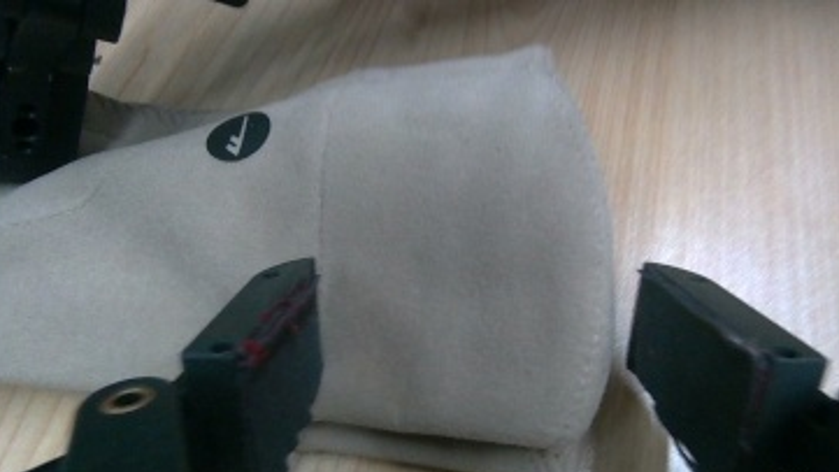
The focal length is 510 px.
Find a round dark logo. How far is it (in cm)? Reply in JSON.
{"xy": [240, 133], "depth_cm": 11.1}
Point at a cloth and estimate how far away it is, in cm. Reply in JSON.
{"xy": [417, 180], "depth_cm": 10.5}
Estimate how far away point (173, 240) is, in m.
0.110
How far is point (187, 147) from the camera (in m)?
0.115
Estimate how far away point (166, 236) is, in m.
0.110
